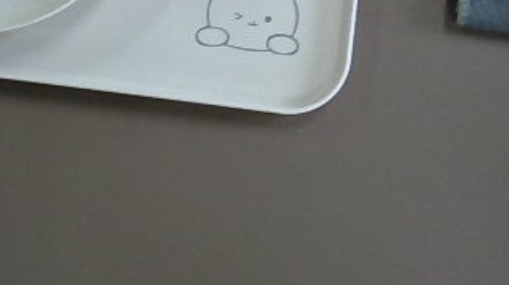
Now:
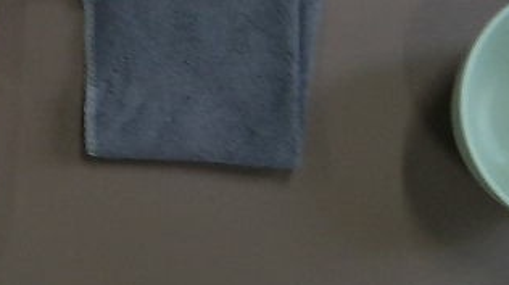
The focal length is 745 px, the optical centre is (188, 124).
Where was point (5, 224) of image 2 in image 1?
[365, 83]
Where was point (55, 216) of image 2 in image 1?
[415, 80]
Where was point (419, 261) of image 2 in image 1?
out of view
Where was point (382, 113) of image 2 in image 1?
out of view
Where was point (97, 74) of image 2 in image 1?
out of view
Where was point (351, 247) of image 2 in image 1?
out of view
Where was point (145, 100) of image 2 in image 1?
out of view
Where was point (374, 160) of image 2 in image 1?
out of view
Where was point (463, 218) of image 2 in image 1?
out of view
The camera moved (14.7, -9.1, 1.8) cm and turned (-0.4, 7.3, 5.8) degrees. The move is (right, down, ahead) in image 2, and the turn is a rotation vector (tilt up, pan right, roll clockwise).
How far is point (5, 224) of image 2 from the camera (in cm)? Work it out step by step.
Same point in image 1: (365, 83)
Lens distortion: small
Corrected for the turn = (365, 83) rotated by (0.4, -7.3, -5.8) degrees = (262, 66)
Parallax in x = 262 − 5 = 257 px
Pixels from centre = 262 − 188 = 74 px
Depth = (focal length × move right − pixels from centre × move ahead) ÷ parallax = (745 × 14.7 − 74 × 1.8) ÷ 257 = (10951.5 − 133.2) ÷ 257 = 10818.3 ÷ 257 = 42.1 cm
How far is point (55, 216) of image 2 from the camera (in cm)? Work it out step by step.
Same point in image 1: (415, 80)
Lens distortion: small
Corrected for the turn = (415, 80) rotated by (0.4, -7.3, -5.8) degrees = (309, 59)
Parallax in x = 309 − 55 = 254 px
Pixels from centre = 309 − 188 = 121 px
Depth = (focal length × move right − pixels from centre × move ahead) ÷ parallax = (745 × 14.7 − 121 × 1.8) ÷ 254 = (10951.5 − 217.8) ÷ 254 = 10733.7 ÷ 254 = 42.3 cm
